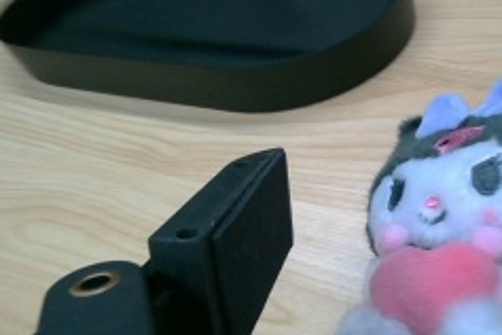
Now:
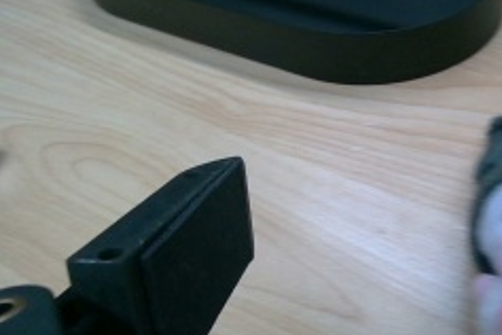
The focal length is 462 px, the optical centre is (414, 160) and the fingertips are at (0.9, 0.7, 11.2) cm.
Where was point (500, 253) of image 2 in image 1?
[378, 235]
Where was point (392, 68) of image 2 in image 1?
[311, 90]
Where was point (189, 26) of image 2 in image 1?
[120, 82]
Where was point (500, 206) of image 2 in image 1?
[383, 196]
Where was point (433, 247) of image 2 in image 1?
[355, 245]
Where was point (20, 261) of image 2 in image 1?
out of view
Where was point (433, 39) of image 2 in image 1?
[342, 56]
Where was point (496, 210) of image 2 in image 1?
[379, 200]
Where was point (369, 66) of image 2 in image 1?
[289, 92]
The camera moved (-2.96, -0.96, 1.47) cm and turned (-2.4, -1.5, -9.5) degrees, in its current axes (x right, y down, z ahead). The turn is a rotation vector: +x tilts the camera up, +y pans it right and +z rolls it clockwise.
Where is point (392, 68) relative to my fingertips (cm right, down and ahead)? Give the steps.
Same point in image 1: (311, 90)
Lens distortion: small
With the camera's turn undone = (311, 90) rotated by (2.4, 1.5, 9.5) degrees = (337, 55)
Disparity in x = 337 − 392 = -55 px
Pixels from centre = 337 − 414 = -77 px
Depth = (focal length × move right − pixels from centre × move ahead) / disparity = (462 × (-2.96) − (-77) × 1.47) / (-55) = (-1367.52 − (-113.19)) / (-55) = -1254.33 / (-55) = 22.8 cm
Right of the camera = (x − centre x) × depth / focal length = (392 − 414) × 22.8 / 462 = -1.1 cm
Down from the camera = (y − centre y) × depth / focal length = (68 − 160) × 22.8 / 462 = -4.5 cm
Offset = (right, down, depth) − fingertips = (-1.1, -4.5, 22.8) − (0.9, 0.7, 11.2) = (-2.0, -5.2, 11.6) cm
Would closing now pinch that exact spot? no
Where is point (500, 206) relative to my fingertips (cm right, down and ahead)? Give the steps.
Same point in image 1: (383, 196)
Lens distortion: small
With the camera's turn undone = (383, 196) rotated by (2.4, 1.5, 9.5) degrees = (391, 172)
Disparity in x = 391 − 500 = -109 px
Pixels from centre = 391 − 414 = -23 px
Depth = (focal length × move right − pixels from centre × move ahead) / disparity = (462 × (-2.96) − (-23) × 1.47) / (-109) = (-1367.52 − (-33.81)) / (-109) = -1333.71 / (-109) = 12.2 cm
Right of the camera = (x − centre x) × depth / focal length = (500 − 414) × 12.2 / 462 = 2.3 cm
Down from the camera = (y − centre y) × depth / focal length = (206 − 160) × 12.2 / 462 = 1.2 cm
Offset = (right, down, depth) − fingertips = (2.3, 1.2, 12.2) − (0.9, 0.7, 11.2) = (1.4, 0.5, 1.0) cm
Would closing now pinch that exact spot? maybe
